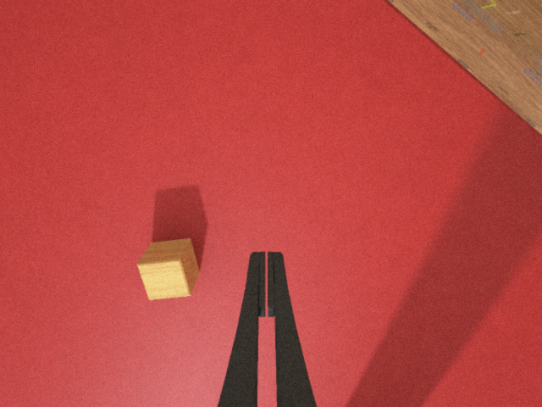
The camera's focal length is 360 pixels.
Give me the range from the camera to the block seen at (x=168, y=269).
A) 8.9 inches B) 13.7 inches
A)
I'm trying to tell which is farther from the camera, point (x=75, y=359) or point (x=146, y=41).
A) point (x=75, y=359) B) point (x=146, y=41)
A)
Estimate the camera's range to point (x=501, y=186).
A) 15.5 inches B) 9.0 inches
B)
From where this photo was taken, how far away is point (x=35, y=197)?
A) 9.5 inches B) 82.0 inches C) 40.0 inches D) 19.5 inches
A)
which is deeper point (x=308, y=24) or point (x=223, y=264)
A) point (x=308, y=24) B) point (x=223, y=264)
B)
From where this photo was taken, how far away is point (x=262, y=79)?
A) 4.7 inches B) 2.7 inches C) 8.2 inches D) 1.6 inches
C)
